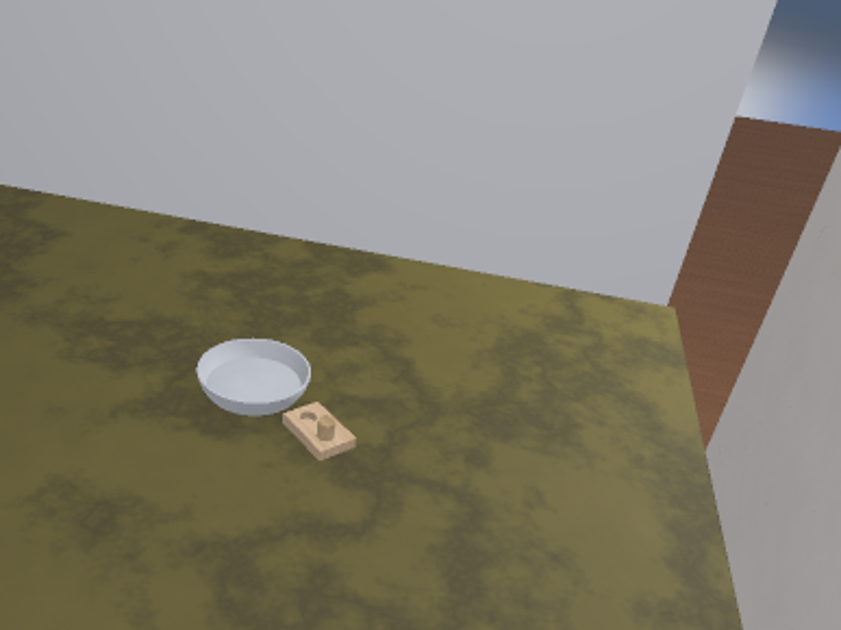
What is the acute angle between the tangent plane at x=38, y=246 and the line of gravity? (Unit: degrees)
90
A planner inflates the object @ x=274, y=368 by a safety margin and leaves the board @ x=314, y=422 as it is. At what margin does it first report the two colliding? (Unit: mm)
9
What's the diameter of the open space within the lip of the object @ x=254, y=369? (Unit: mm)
115
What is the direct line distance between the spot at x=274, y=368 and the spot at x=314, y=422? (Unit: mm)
112
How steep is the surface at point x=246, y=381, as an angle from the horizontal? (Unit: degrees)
0
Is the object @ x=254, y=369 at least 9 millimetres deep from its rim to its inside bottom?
yes
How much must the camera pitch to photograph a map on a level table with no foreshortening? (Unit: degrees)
60
